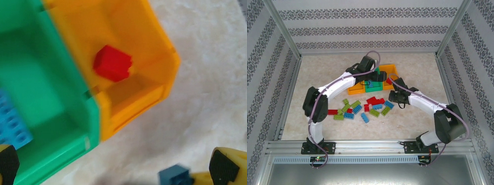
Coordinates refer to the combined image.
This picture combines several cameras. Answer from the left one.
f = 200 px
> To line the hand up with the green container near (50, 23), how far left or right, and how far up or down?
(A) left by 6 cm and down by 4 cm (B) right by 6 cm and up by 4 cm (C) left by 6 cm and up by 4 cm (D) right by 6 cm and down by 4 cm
C
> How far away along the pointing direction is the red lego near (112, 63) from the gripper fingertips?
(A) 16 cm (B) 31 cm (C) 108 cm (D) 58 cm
A
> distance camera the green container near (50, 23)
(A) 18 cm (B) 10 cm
A
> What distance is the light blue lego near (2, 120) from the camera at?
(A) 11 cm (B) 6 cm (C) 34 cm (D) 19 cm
D
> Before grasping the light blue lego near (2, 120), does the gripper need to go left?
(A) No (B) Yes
B
